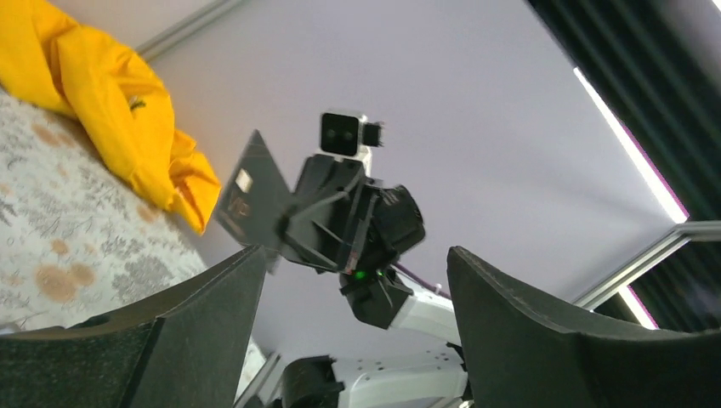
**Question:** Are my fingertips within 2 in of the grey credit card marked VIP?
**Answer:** Nope.

